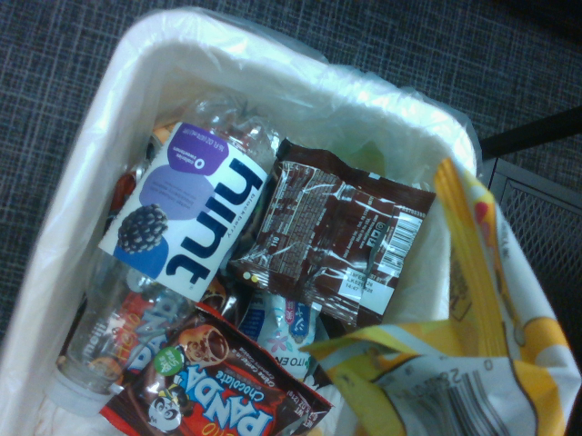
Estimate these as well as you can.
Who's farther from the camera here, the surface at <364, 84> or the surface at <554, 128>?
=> The surface at <554, 128>.
